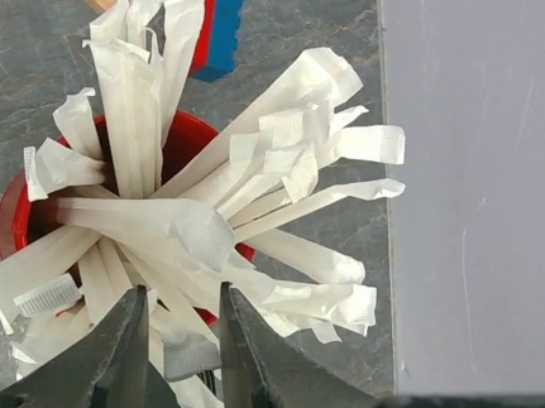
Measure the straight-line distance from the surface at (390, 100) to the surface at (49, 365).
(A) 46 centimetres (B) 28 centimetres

A

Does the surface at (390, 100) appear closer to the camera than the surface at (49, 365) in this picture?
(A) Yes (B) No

B

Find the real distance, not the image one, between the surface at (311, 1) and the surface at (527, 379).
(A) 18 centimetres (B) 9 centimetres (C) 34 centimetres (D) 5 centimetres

C

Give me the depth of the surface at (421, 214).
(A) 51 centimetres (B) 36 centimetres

A

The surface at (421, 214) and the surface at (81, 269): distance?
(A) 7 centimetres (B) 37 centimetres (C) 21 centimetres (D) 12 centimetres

B

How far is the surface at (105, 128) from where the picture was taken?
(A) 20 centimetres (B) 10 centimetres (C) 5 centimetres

A

